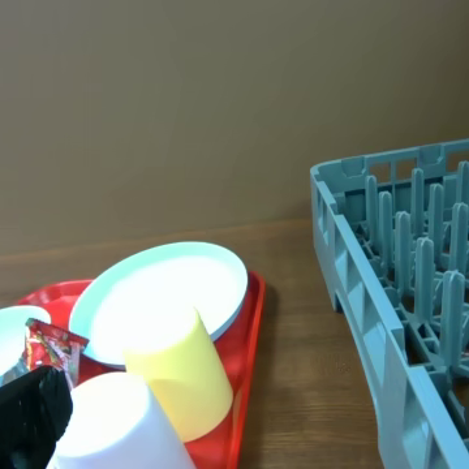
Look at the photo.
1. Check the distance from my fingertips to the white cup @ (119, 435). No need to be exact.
Around 16 centimetres
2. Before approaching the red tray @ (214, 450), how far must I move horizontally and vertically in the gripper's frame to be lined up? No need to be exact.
Left 4 centimetres, down 19 centimetres
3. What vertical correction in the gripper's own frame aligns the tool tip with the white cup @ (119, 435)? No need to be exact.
Down 11 centimetres
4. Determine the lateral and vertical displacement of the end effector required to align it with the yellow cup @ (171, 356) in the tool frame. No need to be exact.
Left 6 centimetres, down 12 centimetres
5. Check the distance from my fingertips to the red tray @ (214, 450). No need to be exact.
Around 23 centimetres
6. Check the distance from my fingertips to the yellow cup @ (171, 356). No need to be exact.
Around 20 centimetres
